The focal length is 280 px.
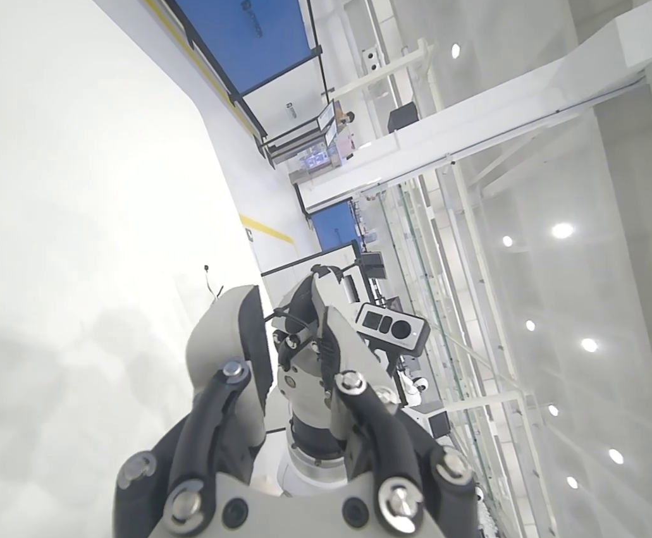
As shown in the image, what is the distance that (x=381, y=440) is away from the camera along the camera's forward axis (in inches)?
2.76

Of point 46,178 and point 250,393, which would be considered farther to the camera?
point 46,178

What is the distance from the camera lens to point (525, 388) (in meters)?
3.937

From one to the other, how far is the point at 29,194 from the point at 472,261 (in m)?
4.569

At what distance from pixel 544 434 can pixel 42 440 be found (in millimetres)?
5240

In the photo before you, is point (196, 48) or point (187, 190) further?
point (196, 48)

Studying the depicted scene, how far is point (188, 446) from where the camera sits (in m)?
0.063

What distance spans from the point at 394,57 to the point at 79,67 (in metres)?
5.023

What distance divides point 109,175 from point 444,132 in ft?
11.098

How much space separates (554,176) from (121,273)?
4018mm

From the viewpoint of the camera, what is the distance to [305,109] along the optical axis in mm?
2818

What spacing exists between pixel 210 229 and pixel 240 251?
0.092m

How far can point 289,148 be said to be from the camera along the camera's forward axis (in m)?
2.898

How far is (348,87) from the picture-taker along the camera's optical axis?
3909 millimetres

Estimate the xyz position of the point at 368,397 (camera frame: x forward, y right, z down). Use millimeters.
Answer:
(83, 12, 39)

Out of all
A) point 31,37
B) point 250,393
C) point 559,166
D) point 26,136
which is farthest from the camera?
point 559,166

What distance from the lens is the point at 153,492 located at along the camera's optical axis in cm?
5.7

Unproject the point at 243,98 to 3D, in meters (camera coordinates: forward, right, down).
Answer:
(2.462, -0.713, -1.388)

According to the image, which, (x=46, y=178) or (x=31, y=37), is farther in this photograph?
(x=31, y=37)

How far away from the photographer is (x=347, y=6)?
173.23 inches

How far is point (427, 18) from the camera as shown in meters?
4.308

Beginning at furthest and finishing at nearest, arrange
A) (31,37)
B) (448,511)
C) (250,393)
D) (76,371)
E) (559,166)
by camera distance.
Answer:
(559,166) → (31,37) → (76,371) → (250,393) → (448,511)

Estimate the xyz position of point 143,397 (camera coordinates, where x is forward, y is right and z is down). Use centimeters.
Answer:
(21.8, -16.1, 11.4)
